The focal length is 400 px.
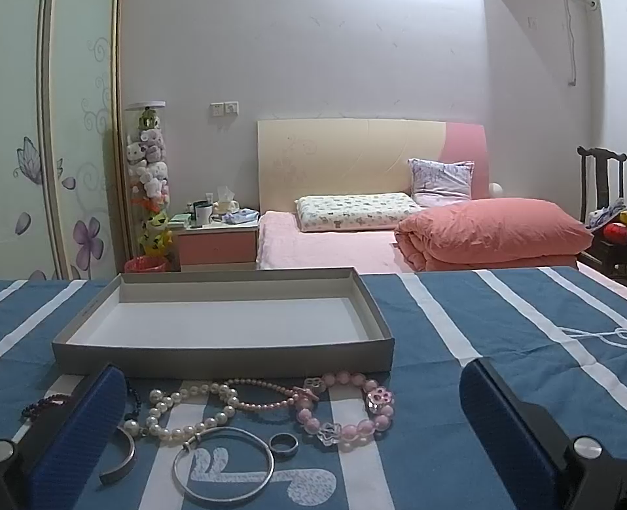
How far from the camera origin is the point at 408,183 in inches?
96.62

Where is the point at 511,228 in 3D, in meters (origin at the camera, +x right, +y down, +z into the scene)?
(0.714, -0.094, 1.325)

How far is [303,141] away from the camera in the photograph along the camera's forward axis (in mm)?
2357

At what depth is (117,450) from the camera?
24.9 centimetres

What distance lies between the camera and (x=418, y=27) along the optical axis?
227.5 cm

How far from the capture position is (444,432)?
276mm

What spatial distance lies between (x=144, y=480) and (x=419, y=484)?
0.184m

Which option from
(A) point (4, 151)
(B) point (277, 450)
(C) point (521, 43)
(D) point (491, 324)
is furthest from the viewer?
(C) point (521, 43)

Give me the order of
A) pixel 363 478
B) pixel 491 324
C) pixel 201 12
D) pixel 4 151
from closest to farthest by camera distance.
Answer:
1. pixel 363 478
2. pixel 491 324
3. pixel 4 151
4. pixel 201 12

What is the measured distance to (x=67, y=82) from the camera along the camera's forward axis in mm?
1565

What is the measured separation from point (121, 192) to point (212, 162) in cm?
61.3

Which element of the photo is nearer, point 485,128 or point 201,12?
point 201,12

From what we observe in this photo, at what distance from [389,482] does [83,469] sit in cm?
21.6

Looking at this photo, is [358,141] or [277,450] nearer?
[277,450]

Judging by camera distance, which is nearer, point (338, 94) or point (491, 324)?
point (491, 324)

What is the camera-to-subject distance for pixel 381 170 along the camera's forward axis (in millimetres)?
2426

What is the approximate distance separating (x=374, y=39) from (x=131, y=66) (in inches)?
61.18

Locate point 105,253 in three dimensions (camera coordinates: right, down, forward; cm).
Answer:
(-119.1, -0.9, 209.6)

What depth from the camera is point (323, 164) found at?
2393mm

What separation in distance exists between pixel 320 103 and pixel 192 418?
2331 mm

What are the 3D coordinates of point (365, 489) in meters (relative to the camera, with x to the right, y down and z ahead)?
(0.035, 0.151, 0.228)

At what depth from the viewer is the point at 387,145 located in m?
2.398

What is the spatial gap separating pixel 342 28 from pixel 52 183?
1.894 metres
